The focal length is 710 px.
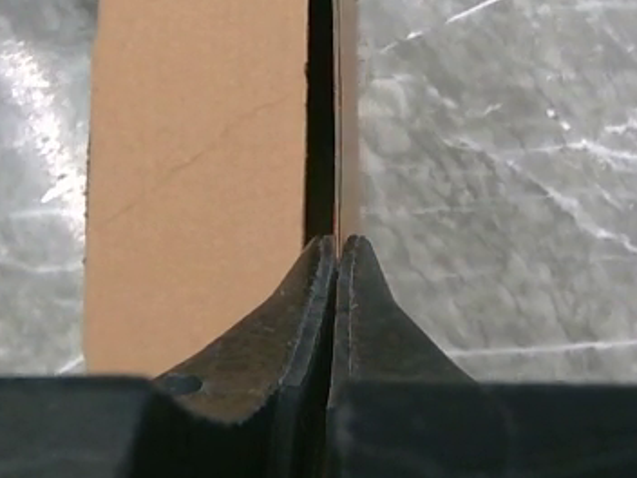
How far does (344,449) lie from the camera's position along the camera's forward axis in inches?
1.31

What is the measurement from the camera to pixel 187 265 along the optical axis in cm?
18.7

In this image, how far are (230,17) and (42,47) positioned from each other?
224 millimetres

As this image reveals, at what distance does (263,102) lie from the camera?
0.183 meters

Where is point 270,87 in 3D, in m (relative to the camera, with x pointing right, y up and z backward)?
(-0.012, 0.039, -0.183)

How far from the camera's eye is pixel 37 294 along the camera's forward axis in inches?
14.59

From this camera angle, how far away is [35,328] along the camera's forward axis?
0.371 metres

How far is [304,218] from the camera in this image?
0.181m

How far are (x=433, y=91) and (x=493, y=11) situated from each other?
0.183 feet

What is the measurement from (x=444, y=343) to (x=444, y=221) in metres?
0.063

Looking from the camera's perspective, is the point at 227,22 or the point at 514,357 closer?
the point at 227,22

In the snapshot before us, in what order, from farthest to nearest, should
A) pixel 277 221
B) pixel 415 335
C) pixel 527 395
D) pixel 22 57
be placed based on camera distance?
1. pixel 22 57
2. pixel 277 221
3. pixel 415 335
4. pixel 527 395

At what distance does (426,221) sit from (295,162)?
20.2cm

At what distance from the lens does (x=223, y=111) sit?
18.5cm

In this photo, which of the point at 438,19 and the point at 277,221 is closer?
the point at 277,221

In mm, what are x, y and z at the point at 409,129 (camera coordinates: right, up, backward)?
(48, 58, -372)

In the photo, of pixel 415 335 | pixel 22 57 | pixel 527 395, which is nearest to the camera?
pixel 527 395

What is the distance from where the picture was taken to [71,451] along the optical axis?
1.33 inches

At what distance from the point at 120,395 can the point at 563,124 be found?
1.222 feet

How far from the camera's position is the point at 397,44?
1.219ft

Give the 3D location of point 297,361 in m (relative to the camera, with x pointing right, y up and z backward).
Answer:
(-0.002, -0.014, -0.086)

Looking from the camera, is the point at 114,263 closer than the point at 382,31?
Yes

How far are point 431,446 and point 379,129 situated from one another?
1.137 feet
